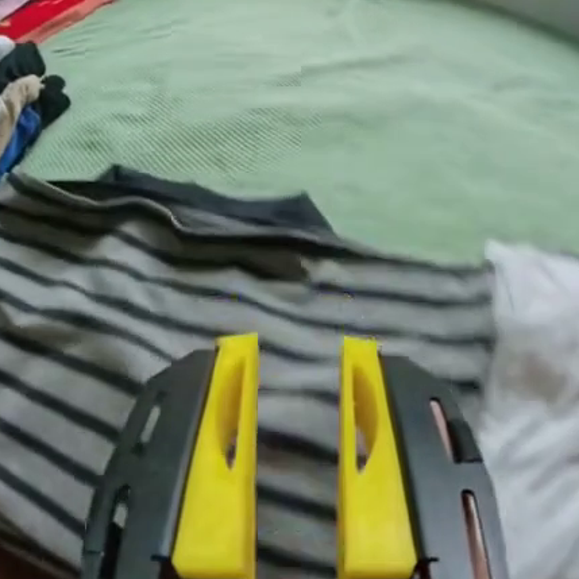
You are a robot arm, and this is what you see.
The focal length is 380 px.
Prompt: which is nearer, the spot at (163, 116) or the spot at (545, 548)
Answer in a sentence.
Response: When the spot at (163, 116) and the spot at (545, 548) are compared by distance to the camera, the closer is the spot at (545, 548).

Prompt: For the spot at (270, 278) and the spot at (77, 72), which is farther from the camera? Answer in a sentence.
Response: Of the two, the spot at (270, 278) and the spot at (77, 72), the farther is the spot at (77, 72).

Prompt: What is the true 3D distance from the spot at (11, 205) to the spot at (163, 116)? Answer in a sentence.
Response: Measured in 3D, the distance from the spot at (11, 205) to the spot at (163, 116) is 9.0 inches.

